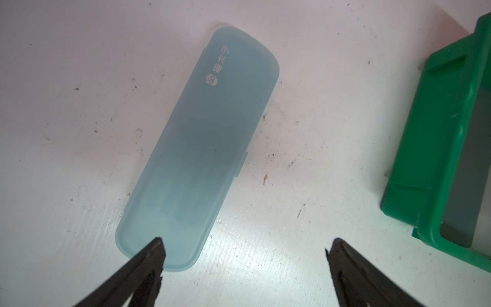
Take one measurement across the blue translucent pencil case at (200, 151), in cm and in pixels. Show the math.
Real size ≈ 7.7 cm
Edges: (162, 133), (239, 170)
Size in the image = √((239 − 162)² + (170 − 133)²) = 85 px
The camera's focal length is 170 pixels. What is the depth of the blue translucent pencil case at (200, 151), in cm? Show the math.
Distance = focal length × real size / size in the image = 170 × 7.7 / 85 = 15.4 cm
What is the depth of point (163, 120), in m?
0.166
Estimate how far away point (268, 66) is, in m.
0.177
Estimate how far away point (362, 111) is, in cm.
21.8
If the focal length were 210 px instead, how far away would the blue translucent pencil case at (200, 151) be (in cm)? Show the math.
Distance = focal length × real size / size in the image = 210 × 7.7 / 85 = 19.0 cm
